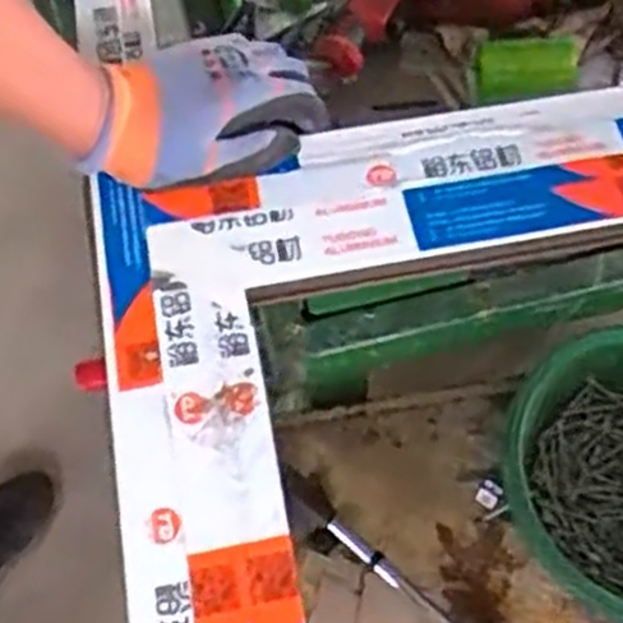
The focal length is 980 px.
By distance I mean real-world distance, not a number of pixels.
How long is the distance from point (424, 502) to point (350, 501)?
6.0 centimetres

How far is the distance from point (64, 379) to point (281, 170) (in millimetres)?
1062

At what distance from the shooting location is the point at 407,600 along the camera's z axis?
2.444ft

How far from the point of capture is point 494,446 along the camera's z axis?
0.829 metres

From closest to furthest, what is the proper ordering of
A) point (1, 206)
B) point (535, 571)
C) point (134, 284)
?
point (134, 284), point (535, 571), point (1, 206)

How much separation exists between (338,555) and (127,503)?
1.074 feet

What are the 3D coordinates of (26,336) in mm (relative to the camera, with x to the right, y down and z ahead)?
(-445, 36, 1556)

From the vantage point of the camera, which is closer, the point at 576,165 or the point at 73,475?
the point at 576,165

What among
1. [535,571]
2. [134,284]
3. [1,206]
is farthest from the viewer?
[1,206]

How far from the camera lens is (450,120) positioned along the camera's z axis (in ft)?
1.956

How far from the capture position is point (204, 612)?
45.8cm

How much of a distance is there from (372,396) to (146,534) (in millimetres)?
363

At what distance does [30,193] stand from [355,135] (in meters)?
0.984

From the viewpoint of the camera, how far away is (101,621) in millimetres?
1468

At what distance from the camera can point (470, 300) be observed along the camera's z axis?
0.758 meters

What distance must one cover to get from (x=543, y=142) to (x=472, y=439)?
32.1 cm

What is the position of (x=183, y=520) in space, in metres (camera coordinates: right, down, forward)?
(-0.061, 0.099, 0.480)

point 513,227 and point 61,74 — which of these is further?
point 513,227

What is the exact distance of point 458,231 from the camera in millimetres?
557

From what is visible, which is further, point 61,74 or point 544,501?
point 544,501

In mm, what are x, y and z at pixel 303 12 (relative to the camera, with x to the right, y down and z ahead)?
(-8, -305, 978)

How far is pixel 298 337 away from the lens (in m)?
0.738

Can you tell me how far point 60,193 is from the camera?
1.457 meters
